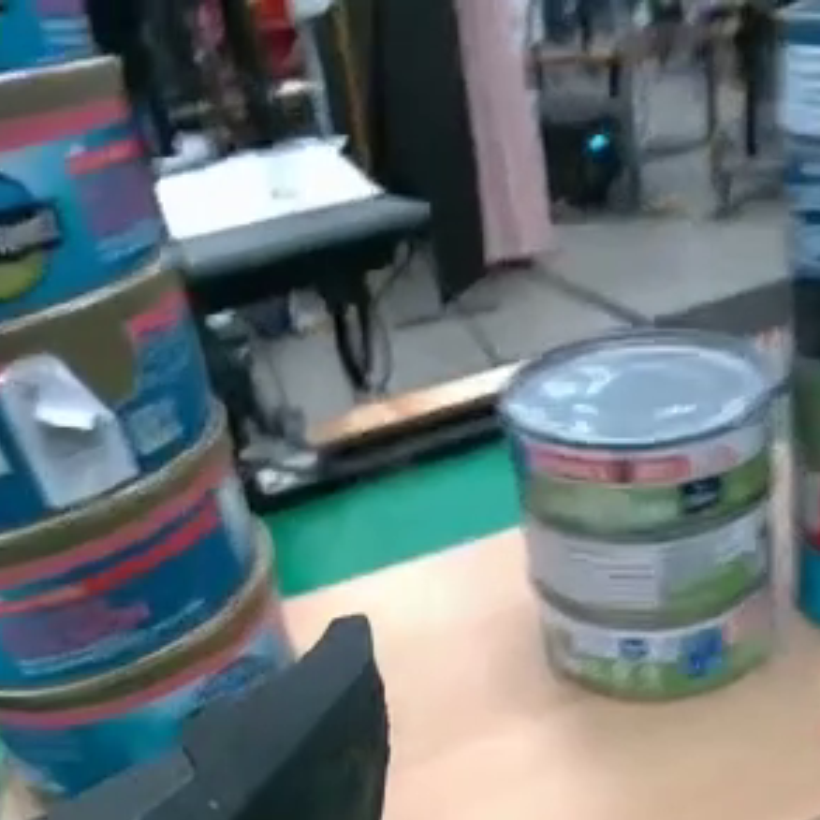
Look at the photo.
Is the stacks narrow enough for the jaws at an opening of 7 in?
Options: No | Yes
Yes
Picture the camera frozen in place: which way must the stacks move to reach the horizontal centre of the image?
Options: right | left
left
